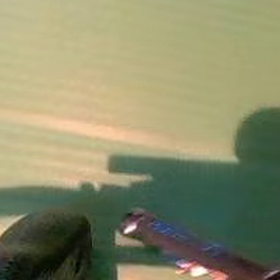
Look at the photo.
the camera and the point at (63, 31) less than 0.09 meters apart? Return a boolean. False
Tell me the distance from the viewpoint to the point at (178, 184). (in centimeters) About 11.5 centimeters
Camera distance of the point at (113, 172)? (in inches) About 4.6 inches
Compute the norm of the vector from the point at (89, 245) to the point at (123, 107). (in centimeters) About 3.3 centimeters
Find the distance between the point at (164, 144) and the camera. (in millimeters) About 119 millimeters
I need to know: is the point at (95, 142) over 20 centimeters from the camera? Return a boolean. False
